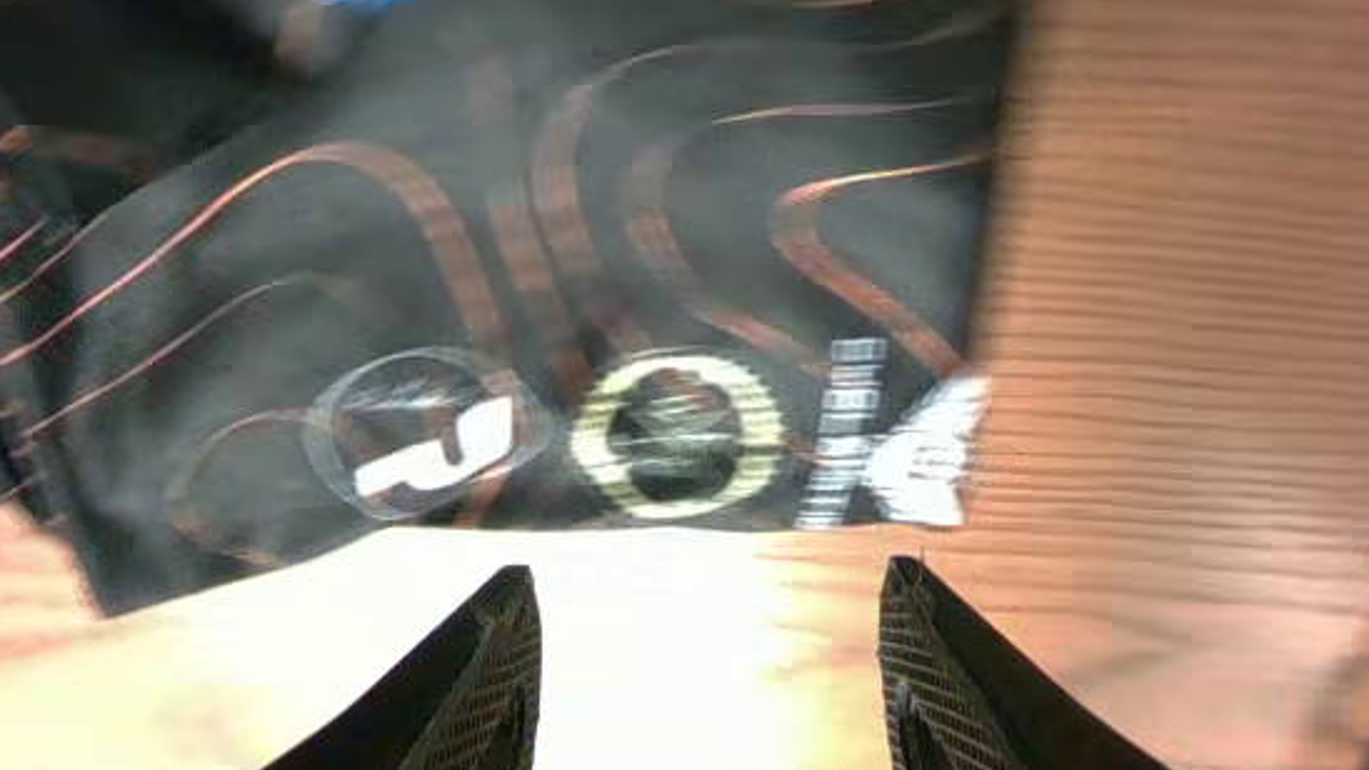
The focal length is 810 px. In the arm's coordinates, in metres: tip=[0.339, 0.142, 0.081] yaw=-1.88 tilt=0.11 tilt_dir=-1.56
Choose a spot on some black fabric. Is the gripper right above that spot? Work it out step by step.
Black fabric: at (603, 218)
Going straight down, the gripper lands at: (663, 330)
Gap right in the picture ~ -0.012 m
Gap up in the picture ~ 0.025 m
Picture right, in the arm's axes = (cos(yaw), sin(yaw)) = (cos(-1.88), sin(-1.88)) = (-0.304, -0.953)
Picture up, in the arm's axes = (-sin(yaw), cos(yaw)) = (0.953, -0.304)
Move = gap right * picture right + gap up * picture up = -0.012 * (-0.304, -0.953) + 0.025 * (0.953, -0.304) = (0.027, 0.004) m
Goal = tip + move = (0.339, 0.142) + (0.027, 0.004) = (0.366, 0.146) m
Distance to move = sqrt(0.027**2 + 0.004**2) = 0.027 m
Lined up (within 0.02 m)? 0.027 >= 0.02, so no
